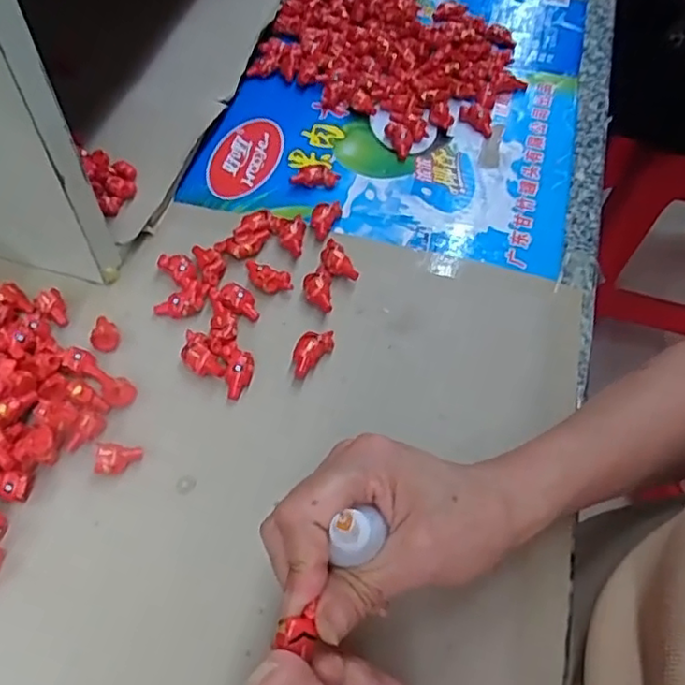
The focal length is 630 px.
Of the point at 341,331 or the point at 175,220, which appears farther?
the point at 175,220

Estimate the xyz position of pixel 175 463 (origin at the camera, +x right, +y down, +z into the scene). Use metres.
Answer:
(-0.097, 0.070, 0.364)

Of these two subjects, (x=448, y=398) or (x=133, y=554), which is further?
(x=448, y=398)

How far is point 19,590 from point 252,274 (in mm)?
230

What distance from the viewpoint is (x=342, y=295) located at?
42.2cm

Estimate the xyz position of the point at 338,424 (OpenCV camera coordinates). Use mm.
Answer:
(-3, 50, 383)

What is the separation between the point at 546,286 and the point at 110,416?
12.07 inches

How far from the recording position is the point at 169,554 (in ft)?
1.096

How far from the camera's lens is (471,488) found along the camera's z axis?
0.896 ft

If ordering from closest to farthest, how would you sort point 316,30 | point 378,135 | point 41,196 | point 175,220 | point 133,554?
1. point 133,554
2. point 41,196
3. point 175,220
4. point 378,135
5. point 316,30

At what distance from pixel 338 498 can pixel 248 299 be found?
19.6 cm

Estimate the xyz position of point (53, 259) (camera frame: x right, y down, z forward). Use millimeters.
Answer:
(-201, -58, 437)

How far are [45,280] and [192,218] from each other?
112mm

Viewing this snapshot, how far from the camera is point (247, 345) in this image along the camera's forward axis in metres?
0.409

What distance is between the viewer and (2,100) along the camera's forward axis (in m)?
0.324

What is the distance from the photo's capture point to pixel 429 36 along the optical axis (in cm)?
57.0

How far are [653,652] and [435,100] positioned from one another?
17.09 inches

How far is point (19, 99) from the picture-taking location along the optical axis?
317 mm

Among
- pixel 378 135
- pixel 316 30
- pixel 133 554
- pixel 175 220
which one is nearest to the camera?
pixel 133 554

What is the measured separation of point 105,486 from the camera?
352mm

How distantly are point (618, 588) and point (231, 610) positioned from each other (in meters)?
0.199

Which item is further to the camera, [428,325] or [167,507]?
[428,325]

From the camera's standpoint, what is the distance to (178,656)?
0.307 m
